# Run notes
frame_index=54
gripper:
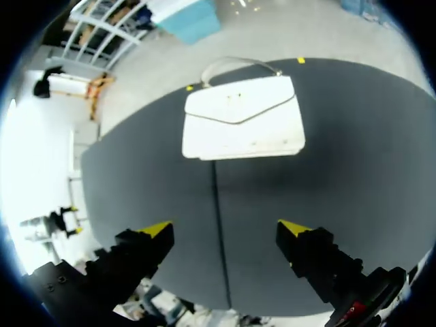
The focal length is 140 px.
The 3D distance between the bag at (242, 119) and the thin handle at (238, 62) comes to 0.177 m.
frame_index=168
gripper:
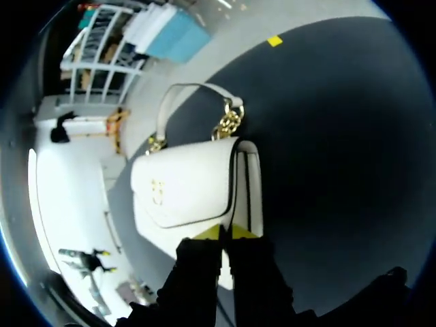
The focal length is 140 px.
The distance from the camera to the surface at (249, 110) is 0.136 m.
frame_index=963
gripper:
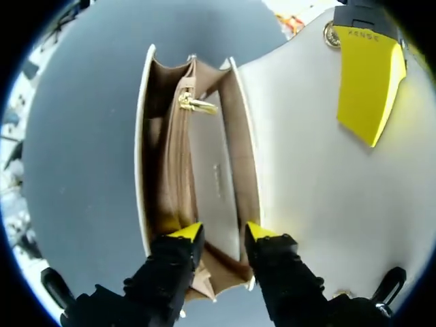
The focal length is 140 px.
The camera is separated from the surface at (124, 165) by 0.154 m.
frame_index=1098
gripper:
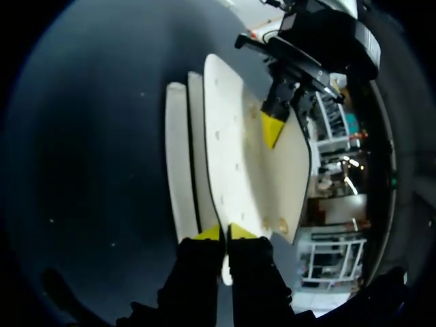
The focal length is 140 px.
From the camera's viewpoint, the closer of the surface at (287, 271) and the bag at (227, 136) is the bag at (227, 136).
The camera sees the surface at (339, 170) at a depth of 3.363 m.
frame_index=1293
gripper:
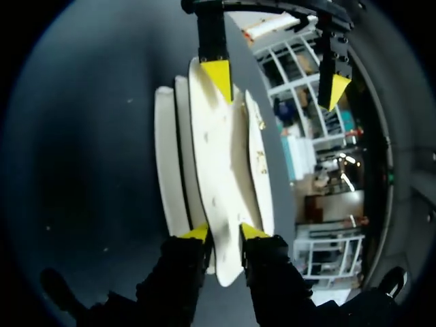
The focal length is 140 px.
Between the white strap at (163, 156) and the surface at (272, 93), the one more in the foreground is the white strap at (163, 156).
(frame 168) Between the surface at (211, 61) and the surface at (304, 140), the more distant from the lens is the surface at (211, 61).
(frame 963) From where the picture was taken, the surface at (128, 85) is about 0.148 m away.
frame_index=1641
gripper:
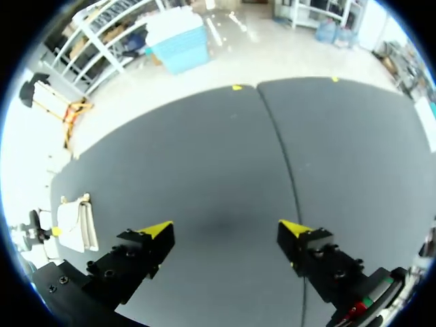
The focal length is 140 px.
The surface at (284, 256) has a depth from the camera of 0.182 m.
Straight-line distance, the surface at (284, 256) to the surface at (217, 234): 0.112 m.
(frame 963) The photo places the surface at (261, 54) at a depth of 0.263 m.
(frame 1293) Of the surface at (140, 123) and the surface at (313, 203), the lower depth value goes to the surface at (140, 123).
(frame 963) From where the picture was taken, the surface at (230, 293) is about 0.229 m away.
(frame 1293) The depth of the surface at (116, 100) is 0.096 m.
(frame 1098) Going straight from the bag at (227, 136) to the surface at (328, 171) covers 4.810 m.
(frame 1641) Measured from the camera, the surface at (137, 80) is 1.494 m away.
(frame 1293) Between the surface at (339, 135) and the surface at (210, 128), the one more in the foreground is the surface at (210, 128).
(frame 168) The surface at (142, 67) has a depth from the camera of 1.989 m.
